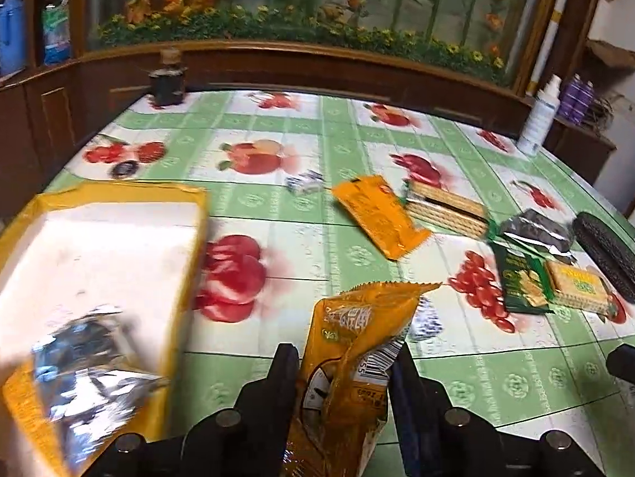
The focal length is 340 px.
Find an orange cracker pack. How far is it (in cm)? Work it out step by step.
Position in the image: (368, 198)
Opposite edges: (351, 180), (412, 249)
Size in pixels = √((412 - 351)² + (249 - 180)²) = 92 px
Real size ≈ 8.5 cm
Depth = focal length × real size / size in pixels = 340 × 8.5 / 92 = 31.4 cm
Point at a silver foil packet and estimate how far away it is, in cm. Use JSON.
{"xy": [90, 387], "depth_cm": 11.1}
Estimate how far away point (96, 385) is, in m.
0.112
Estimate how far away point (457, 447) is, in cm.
6.9
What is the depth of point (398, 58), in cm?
110.2
